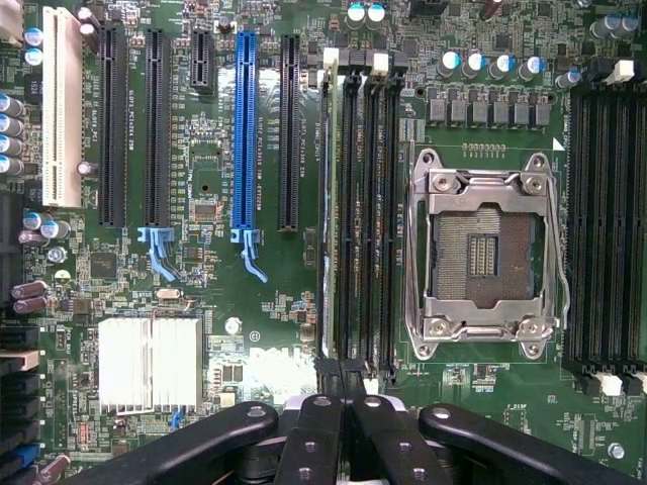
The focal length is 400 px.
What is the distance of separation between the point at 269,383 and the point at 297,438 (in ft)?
0.366

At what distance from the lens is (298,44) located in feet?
0.608

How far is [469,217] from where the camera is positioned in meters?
0.193

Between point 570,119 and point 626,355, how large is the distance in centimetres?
12.2

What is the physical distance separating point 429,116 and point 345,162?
0.047 m

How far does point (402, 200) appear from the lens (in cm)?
19.3

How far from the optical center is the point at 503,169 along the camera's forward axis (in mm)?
197

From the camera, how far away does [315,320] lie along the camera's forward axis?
0.194m

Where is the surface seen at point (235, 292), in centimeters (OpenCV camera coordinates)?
(-4.2, 2.2, 19.1)

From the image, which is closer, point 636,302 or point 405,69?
point 405,69

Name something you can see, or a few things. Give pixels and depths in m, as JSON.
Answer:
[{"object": "empty processor socket", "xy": [482, 248], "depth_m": 0.194}, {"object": "ram", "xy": [330, 213], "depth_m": 0.188}, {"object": "heatsink", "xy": [149, 364], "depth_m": 0.181}]

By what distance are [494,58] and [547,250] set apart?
99 mm

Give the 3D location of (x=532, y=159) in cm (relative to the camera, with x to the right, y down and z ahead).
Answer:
(10.4, -4.4, 19.7)

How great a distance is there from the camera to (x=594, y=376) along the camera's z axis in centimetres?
18.8

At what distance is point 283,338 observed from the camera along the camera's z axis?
193 millimetres

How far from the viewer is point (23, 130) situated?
0.184 metres
